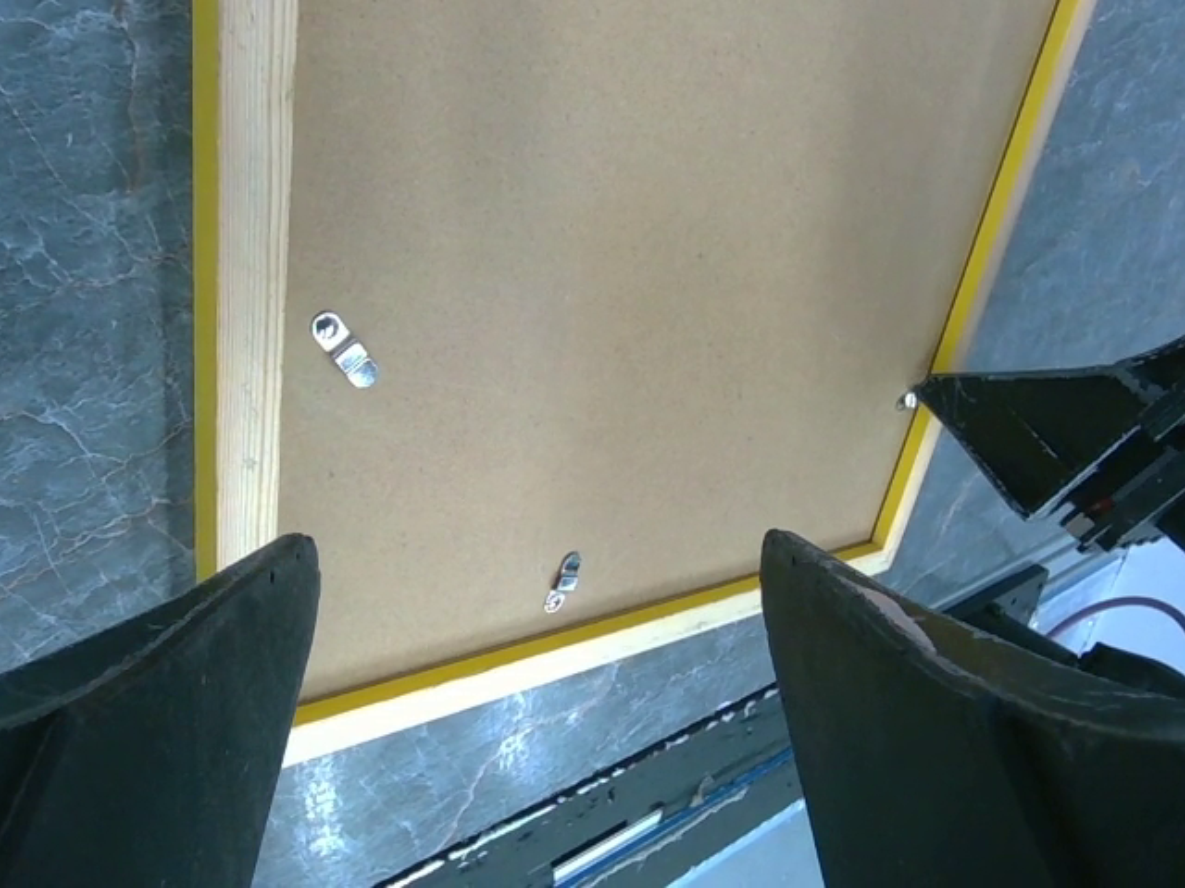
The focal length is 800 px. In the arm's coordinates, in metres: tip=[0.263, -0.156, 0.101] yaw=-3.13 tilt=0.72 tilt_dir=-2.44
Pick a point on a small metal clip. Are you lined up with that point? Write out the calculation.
Small metal clip: at (334, 337)
Spot straight below the gripper: (355, 400)
Offset right in the picture ≈ -0.004 m
Offset up in the picture ≈ 0.019 m
Picture right, in the arm's axes = (cos(yaw), sin(yaw)) = (cos(-3.13), sin(-3.13)) = (-1.000, -0.012)
Picture up, in the arm's axes = (-sin(yaw), cos(yaw)) = (0.012, -1.000)
Move = offset right * picture right + offset up * picture up = -0.004 * (-1.000, -0.012) + 0.019 * (0.012, -1.000) = (0.004, -0.019) m
New position = tip + move = (0.263, -0.156) + (0.004, -0.019) = (0.267, -0.175) m
Distance to move = sqrt(0.004^2 + (-0.019)^2) = 0.019 m
Lined up (within 0.02 m)? 0.019 < 0.02, so yes
